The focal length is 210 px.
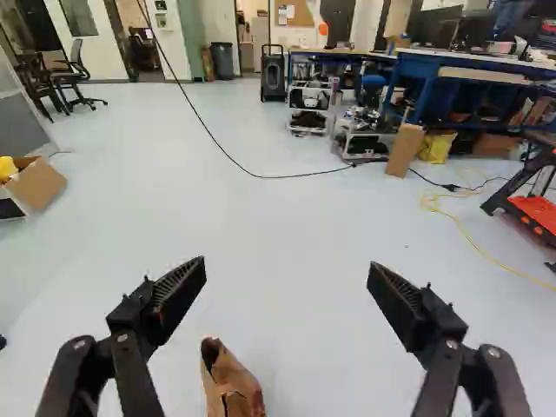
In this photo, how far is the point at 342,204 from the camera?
1665mm

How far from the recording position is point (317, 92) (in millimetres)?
2569

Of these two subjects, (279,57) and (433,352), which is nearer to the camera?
(433,352)

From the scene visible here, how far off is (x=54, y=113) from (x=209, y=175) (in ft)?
13.219

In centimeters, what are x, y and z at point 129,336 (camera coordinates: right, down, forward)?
(-7.6, 5.8, 10.0)

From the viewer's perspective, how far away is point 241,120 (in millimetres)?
3260

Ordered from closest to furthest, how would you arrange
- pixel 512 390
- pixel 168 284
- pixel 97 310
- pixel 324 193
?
pixel 512 390
pixel 168 284
pixel 97 310
pixel 324 193

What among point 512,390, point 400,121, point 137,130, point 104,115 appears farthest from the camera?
point 104,115

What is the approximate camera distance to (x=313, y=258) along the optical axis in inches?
48.91

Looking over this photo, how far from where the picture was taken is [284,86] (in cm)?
394.3

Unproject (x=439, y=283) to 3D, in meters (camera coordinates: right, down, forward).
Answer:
(0.852, 0.364, 1.133)

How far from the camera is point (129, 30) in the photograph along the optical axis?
17.126ft

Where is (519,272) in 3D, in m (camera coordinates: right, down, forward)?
(1.420, 0.328, 1.201)

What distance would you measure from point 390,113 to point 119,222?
2.898 m

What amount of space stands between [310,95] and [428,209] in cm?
194.6

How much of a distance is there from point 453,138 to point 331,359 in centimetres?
259.7

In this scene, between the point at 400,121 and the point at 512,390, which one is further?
the point at 400,121

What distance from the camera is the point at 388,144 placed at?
7.954 ft

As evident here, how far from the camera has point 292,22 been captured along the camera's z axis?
4.849 m

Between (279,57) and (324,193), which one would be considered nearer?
(324,193)

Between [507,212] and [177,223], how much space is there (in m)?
2.529

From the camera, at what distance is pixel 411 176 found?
2.049 metres

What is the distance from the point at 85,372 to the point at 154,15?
6691 millimetres
